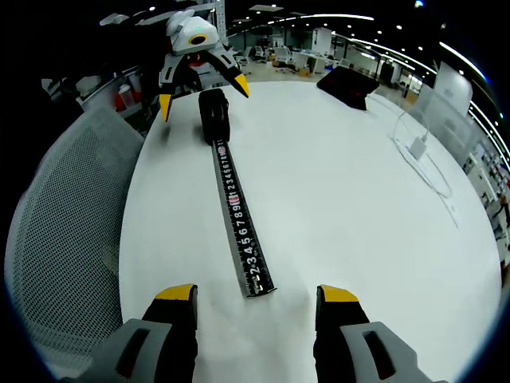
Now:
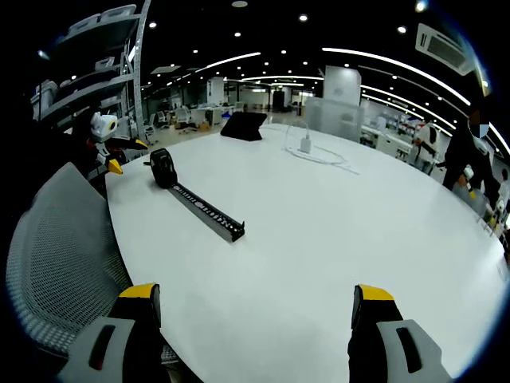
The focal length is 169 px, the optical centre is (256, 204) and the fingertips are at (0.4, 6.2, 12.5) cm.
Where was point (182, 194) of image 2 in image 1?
[222, 161]
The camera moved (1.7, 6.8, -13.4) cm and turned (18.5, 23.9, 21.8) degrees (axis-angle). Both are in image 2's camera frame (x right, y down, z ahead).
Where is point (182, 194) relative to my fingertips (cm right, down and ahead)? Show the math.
Match in image 1: (222, 161)
Lens distortion: small
With the camera's turn undone = (222, 161) rotated by (-18.5, -23.9, -21.8) degrees = (133, 247)
Disparity in y = 247 - 194 = 53 px
Pixels from centre = 247 - 204 = 43 px
Depth = (focal length × move down - pixels from centre × move ahead) / disparity = (169 × 6.8 - 43 × (-13.4)) / 53 = (1149.2 - (-576.2)) / 53 = 1725.4 / 53 = 32.6 cm
Right of the camera ≈ -15.2 cm
Down from the camera ≈ -2.0 cm
From the fingertips = (right, down, depth) - fingertips = (-15.2, -2.0, 32.6) - (0.4, 6.2, 12.5) = (-15.6, -8.2, 20.1) cm
Between the fingers? no
